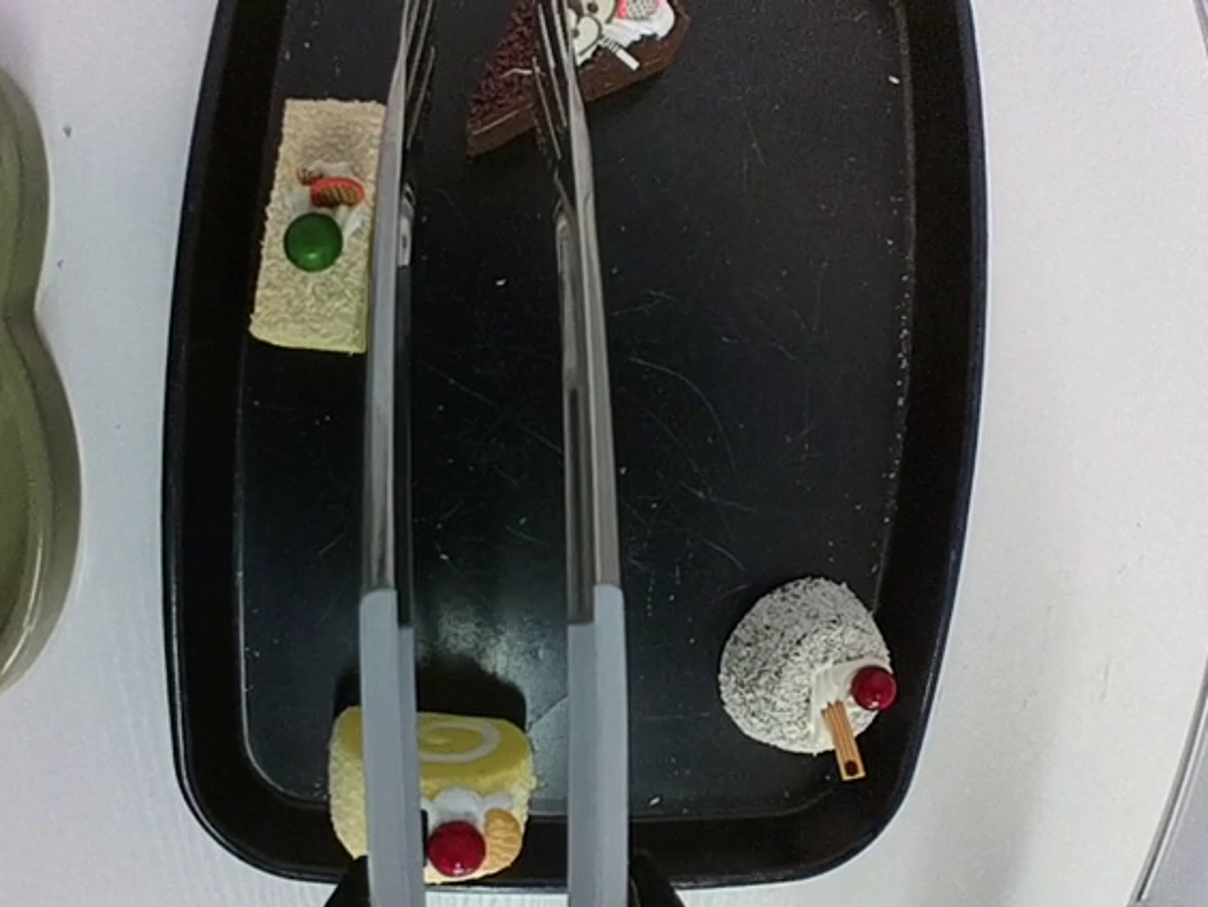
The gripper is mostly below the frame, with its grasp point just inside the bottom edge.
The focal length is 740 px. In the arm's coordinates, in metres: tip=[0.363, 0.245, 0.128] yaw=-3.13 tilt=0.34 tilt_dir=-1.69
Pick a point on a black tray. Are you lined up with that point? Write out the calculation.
Black tray: at (792, 202)
Going straight down, the gripper lands at: (483, 634)
Gap right in the picture ≈ 0.100 m
Gap up in the picture ≈ 0.135 m
Picture right, in the arm's axes = (cos(yaw), sin(yaw)) = (cos(-3.13), sin(-3.13)) = (-1.000, -0.012)
Picture up, in the arm's axes = (-sin(yaw), cos(yaw)) = (0.012, -1.000)
Move = gap right × picture right + gap up × picture up = 0.100 × (-1.000, -0.012) + 0.135 × (0.012, -1.000) = (-0.098, -0.136) m
Target = tip + move = (0.363, 0.245) + (-0.098, -0.136) = (0.265, 0.109) m
Length of the move = √((-0.098)² + (-0.136)²) = 0.168 m
Lined up (within 0.02 m)? 0.168 ≥ 0.02, so no
